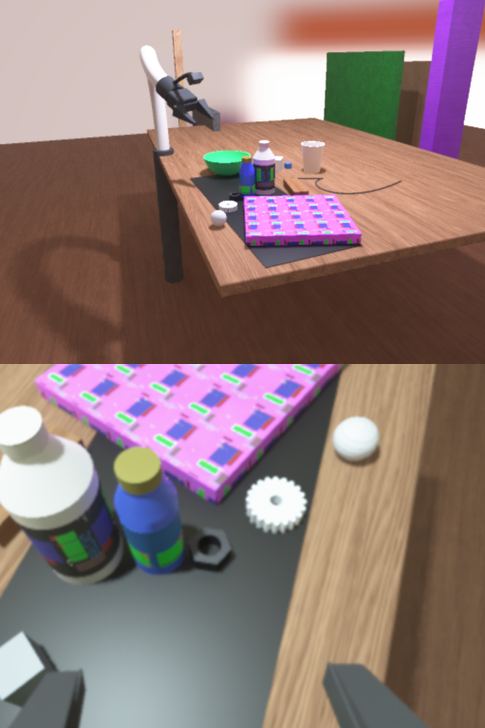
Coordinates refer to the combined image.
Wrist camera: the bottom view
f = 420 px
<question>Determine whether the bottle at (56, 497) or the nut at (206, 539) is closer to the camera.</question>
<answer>bottle</answer>
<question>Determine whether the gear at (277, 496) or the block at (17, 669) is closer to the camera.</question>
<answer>block</answer>
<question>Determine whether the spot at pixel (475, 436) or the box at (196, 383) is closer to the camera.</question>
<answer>box at (196, 383)</answer>
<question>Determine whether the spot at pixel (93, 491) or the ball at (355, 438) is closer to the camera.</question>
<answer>spot at pixel (93, 491)</answer>
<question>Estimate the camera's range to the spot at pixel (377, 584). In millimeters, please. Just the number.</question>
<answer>366</answer>
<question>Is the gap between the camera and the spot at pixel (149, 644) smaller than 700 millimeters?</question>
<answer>Yes</answer>
